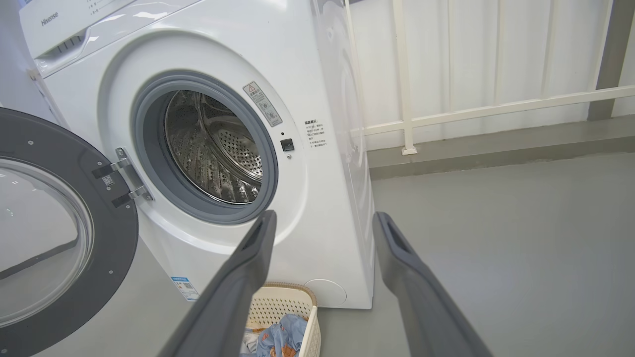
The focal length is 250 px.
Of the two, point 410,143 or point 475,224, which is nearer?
point 475,224

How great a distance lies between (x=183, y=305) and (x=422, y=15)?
53.34 inches

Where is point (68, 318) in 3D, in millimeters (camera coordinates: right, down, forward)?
(-493, 277, 460)

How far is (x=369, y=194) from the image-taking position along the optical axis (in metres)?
0.759

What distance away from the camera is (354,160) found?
530mm

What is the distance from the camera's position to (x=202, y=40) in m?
0.375

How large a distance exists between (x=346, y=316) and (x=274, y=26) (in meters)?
0.618

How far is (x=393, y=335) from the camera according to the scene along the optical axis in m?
0.527

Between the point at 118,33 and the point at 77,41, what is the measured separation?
11.7 centimetres

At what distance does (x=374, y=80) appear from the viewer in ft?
3.564

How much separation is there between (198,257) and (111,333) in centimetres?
42.8

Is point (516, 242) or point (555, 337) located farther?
point (516, 242)

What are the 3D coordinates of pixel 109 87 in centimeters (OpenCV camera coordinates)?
(-39.6, -17.8, 45.6)

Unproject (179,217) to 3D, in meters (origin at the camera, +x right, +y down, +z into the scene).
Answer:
(-0.330, 0.092, 0.587)

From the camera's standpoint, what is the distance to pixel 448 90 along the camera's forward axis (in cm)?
105.6

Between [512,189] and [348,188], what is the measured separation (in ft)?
2.631

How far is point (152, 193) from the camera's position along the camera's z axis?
1.862 feet

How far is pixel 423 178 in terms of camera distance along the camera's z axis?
3.617ft

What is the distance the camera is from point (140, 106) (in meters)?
0.465

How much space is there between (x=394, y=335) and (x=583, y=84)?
123.0cm

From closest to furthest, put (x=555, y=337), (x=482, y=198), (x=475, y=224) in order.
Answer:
1. (x=555, y=337)
2. (x=475, y=224)
3. (x=482, y=198)

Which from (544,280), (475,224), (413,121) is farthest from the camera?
(413,121)
